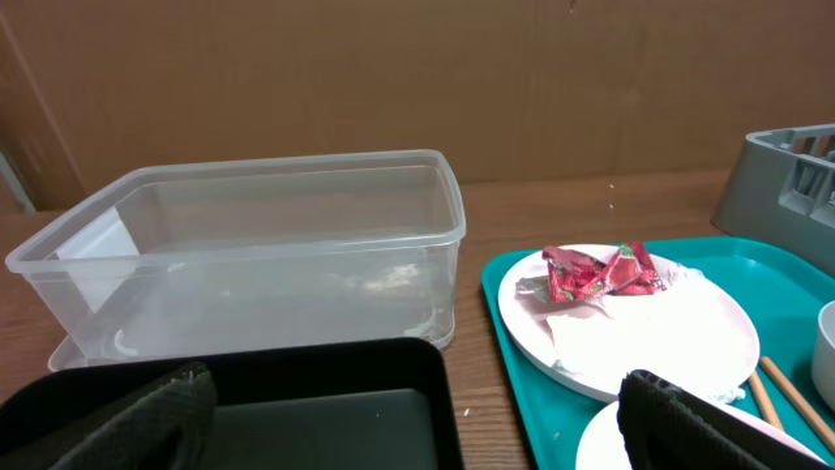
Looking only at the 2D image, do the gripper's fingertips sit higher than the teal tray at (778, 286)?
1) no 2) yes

1

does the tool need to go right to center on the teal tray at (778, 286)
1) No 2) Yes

2

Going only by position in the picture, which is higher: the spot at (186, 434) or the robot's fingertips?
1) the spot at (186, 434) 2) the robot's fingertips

2

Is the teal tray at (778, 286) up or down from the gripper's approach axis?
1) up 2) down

2

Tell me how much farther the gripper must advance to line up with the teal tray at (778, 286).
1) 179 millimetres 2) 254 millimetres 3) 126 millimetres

2

